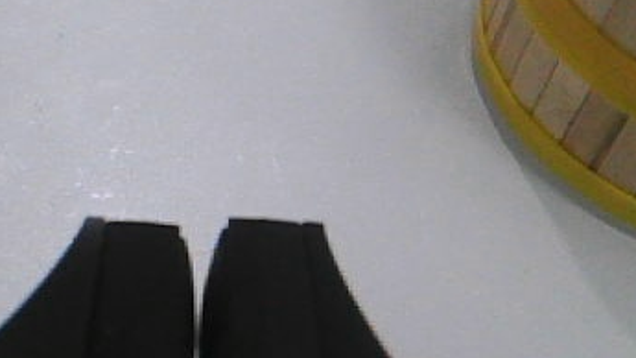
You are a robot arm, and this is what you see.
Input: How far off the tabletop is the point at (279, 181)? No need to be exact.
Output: 0.00 metres
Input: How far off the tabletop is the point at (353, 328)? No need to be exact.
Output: 0.23 metres
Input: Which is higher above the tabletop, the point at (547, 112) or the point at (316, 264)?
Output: the point at (316, 264)
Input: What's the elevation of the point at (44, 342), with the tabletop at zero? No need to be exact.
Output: 0.23 metres
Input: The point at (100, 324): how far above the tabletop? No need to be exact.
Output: 0.23 metres
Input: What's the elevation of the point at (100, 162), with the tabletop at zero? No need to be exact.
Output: 0.00 metres
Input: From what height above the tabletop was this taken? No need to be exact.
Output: 0.31 metres
